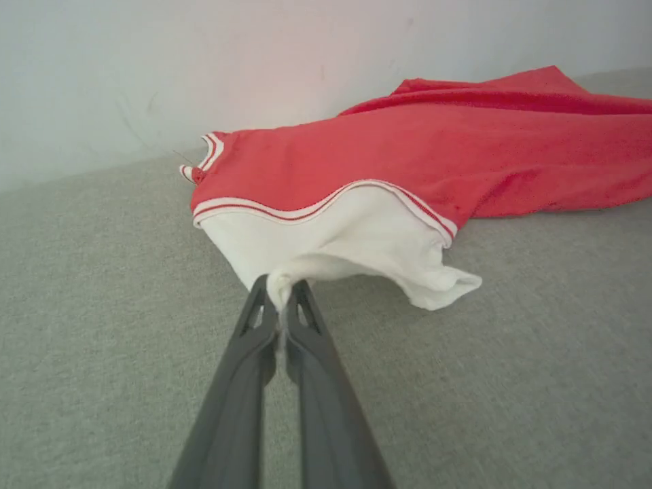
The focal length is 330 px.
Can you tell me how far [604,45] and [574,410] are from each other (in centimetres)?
72.4

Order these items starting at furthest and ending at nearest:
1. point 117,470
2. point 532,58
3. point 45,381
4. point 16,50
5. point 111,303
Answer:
point 532,58, point 16,50, point 111,303, point 45,381, point 117,470

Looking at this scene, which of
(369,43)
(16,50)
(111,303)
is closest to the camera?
(111,303)

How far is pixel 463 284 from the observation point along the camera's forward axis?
0.636ft

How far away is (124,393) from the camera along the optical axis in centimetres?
14.7

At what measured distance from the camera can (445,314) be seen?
0.602 ft

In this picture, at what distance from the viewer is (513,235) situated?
22.7 cm

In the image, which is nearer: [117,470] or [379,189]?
[117,470]

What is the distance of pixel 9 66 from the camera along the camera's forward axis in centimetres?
31.8

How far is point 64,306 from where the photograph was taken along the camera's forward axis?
0.592 feet

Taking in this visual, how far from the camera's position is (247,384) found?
2.57 inches

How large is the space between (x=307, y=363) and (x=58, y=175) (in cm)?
51.5

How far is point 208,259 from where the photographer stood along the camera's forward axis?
207 millimetres

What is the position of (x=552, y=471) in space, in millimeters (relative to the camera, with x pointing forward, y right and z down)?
(138, 94, 94)

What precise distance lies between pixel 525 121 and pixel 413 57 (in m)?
0.256

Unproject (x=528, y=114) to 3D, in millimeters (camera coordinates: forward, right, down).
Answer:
(314, 179, -116)

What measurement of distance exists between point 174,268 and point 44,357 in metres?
0.083

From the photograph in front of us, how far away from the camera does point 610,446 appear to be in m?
0.145

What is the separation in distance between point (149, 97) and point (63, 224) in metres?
0.234

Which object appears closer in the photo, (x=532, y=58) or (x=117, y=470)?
(x=117, y=470)

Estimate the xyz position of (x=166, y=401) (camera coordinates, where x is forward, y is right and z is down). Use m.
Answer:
(0.145, -0.074, 0.073)

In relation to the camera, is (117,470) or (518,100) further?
(518,100)

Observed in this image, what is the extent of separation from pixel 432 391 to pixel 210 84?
42.5cm
